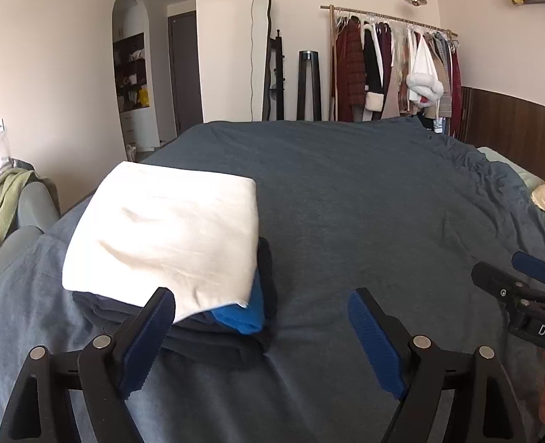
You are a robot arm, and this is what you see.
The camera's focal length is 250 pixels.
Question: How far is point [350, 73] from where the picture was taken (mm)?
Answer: Approx. 1363 mm.

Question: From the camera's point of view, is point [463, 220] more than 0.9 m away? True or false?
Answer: False.

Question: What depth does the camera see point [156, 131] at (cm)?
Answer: Approx. 311.5 cm.

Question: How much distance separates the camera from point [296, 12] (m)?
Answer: Approx. 1.430 m.

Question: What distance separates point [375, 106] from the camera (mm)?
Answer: Approx. 1358 mm.

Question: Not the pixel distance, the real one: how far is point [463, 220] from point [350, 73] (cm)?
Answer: Approx. 127.7 cm.

